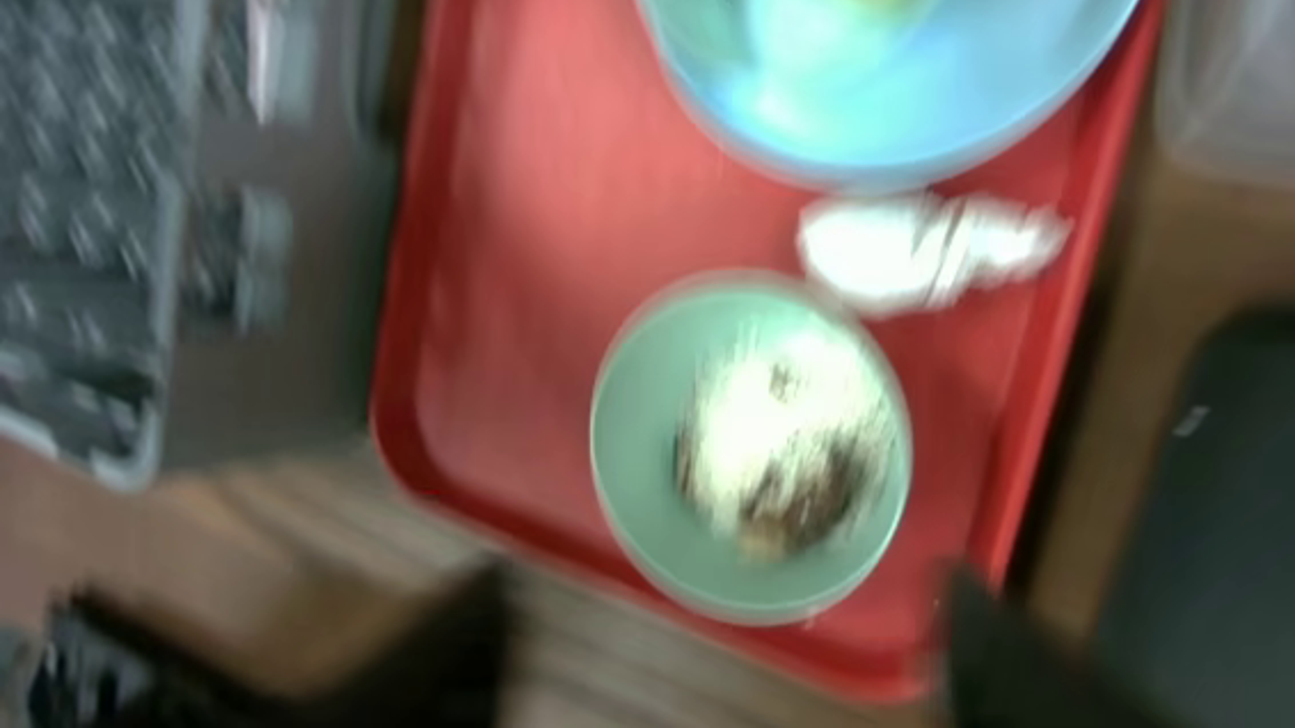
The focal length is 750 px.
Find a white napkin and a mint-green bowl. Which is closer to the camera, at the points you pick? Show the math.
White napkin: pixel (902, 250), depth: about 25.7 cm
Mint-green bowl: pixel (724, 307), depth: about 28.7 cm
Compare the depths: 25.7 < 28.7
Closer: white napkin
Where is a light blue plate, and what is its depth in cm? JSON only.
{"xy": [886, 133], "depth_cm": 28.1}
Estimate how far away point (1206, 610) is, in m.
0.248
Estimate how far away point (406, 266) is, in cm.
36.4
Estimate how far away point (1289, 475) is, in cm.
23.9
